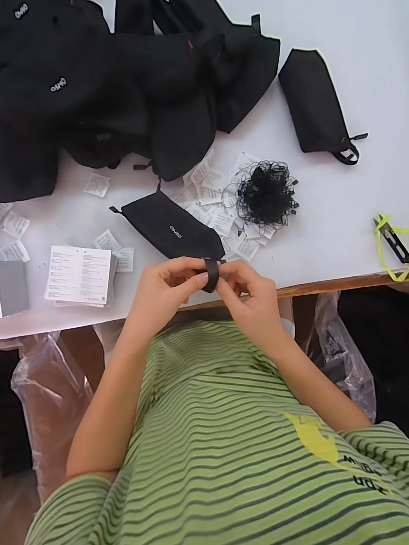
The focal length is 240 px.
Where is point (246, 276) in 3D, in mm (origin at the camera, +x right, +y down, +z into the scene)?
(50, 5, 284)

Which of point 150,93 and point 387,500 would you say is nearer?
point 387,500

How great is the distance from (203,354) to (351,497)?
0.23m

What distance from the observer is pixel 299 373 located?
1.025 feet

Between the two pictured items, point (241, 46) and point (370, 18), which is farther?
point (370, 18)

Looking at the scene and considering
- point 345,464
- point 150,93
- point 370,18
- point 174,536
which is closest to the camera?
point 174,536

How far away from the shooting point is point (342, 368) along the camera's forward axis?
59.7cm

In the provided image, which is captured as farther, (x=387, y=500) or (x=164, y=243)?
(x=164, y=243)

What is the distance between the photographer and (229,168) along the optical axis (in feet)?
1.44

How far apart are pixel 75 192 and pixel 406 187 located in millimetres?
644

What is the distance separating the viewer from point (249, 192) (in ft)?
1.40

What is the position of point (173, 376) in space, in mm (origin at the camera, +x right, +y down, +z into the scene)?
(-48, 161, 364)

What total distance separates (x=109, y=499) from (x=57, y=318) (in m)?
0.30

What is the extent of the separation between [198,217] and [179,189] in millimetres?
63

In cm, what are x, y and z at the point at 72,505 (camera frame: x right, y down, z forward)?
(-13.5, 23.7, 23.9)

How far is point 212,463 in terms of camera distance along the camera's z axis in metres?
0.22

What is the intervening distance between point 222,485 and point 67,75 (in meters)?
0.52

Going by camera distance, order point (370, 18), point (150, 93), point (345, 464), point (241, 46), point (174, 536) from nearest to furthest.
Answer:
1. point (174, 536)
2. point (345, 464)
3. point (150, 93)
4. point (241, 46)
5. point (370, 18)

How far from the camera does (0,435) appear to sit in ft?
3.05

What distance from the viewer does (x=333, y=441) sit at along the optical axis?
9.07 inches

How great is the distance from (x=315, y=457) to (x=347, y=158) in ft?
1.54

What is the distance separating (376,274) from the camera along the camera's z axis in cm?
45.1

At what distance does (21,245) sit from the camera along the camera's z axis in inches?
16.63
